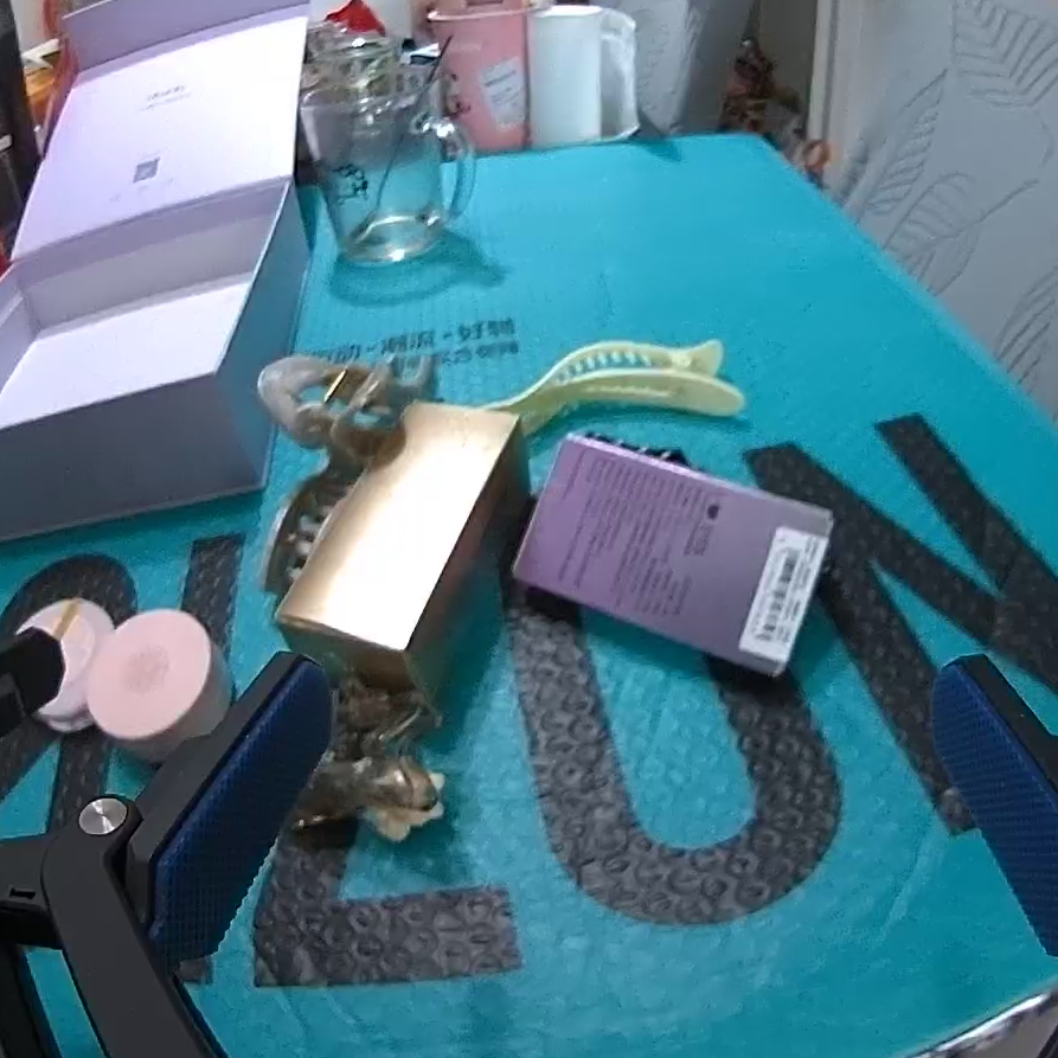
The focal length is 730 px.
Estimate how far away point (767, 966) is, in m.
0.14
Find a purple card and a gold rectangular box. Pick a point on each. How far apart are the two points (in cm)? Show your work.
Purple card: pixel (690, 556), depth ≈ 21.4 cm
Gold rectangular box: pixel (433, 513), depth ≈ 21.4 cm
Gap in the image plane ≈ 7.8 cm
Depth gap = 21.4 - 21.4 = 0.0 cm
Distance = √(gap in the image plane² + depth gap²) = √(7.8² + 0.0²) = 7.8 cm
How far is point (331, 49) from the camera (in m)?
0.64
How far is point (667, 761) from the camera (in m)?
0.19
